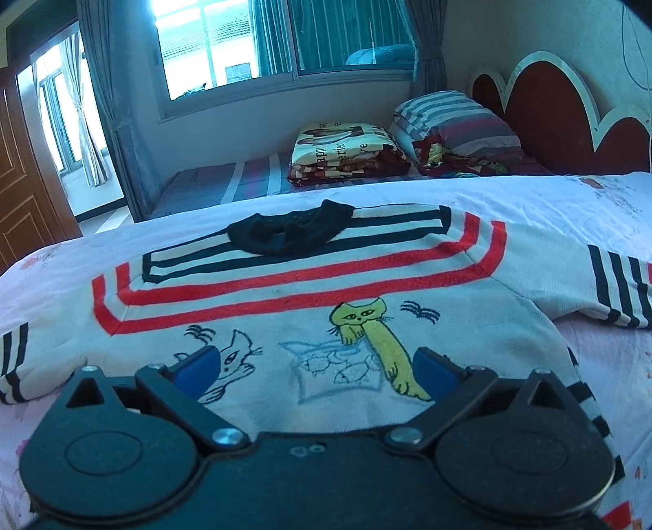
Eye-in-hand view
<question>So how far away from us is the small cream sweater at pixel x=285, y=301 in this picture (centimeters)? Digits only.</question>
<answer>27.7</answer>
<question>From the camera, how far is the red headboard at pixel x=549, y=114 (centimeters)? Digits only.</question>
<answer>97.5</answer>
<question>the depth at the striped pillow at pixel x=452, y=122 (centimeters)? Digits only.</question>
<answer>114.5</answer>
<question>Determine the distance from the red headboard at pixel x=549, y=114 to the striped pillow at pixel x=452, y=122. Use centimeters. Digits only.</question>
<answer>54.5</answer>
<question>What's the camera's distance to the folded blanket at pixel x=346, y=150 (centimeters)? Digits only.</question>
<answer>115.9</answer>
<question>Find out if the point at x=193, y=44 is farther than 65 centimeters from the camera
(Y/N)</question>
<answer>Y</answer>
